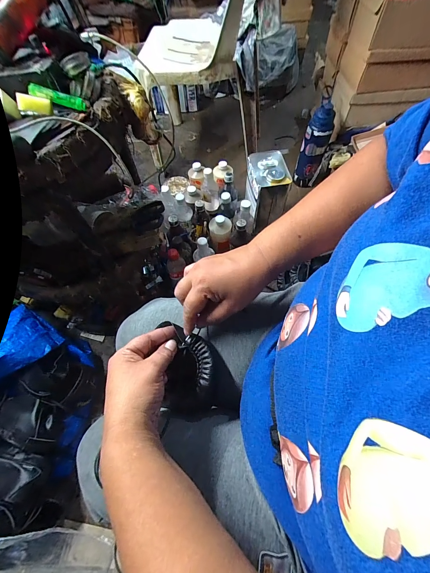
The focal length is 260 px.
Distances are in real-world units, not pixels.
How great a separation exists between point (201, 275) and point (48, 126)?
0.30 m

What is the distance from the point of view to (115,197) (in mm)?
627

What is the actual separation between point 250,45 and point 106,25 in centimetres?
104.6

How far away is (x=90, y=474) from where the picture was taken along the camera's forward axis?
28.3cm

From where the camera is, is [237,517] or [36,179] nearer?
[237,517]

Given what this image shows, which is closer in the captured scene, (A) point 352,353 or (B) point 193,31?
(A) point 352,353

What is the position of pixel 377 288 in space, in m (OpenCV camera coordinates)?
(0.091, 0.001, 0.143)

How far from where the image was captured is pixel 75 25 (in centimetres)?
116.3

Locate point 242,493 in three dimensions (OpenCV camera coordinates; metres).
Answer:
(0.028, 0.210, 0.258)

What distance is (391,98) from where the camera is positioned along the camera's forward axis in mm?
831

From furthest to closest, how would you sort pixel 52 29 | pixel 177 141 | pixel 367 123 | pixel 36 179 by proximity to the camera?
pixel 177 141 > pixel 367 123 > pixel 52 29 > pixel 36 179

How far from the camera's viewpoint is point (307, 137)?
0.90m

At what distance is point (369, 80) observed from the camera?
0.77 metres

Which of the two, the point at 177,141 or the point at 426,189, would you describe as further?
the point at 177,141

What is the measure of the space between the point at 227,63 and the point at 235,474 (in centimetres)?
100.6

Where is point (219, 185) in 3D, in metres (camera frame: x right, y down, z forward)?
(0.017, -0.372, 0.939)

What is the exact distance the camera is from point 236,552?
0.585 ft

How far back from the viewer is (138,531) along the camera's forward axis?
0.557ft

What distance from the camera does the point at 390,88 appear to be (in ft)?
2.64

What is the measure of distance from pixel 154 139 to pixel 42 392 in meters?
0.62

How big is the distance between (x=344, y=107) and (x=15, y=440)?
129.5cm

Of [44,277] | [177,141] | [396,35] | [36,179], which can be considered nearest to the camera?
[36,179]

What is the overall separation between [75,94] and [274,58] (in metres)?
1.26
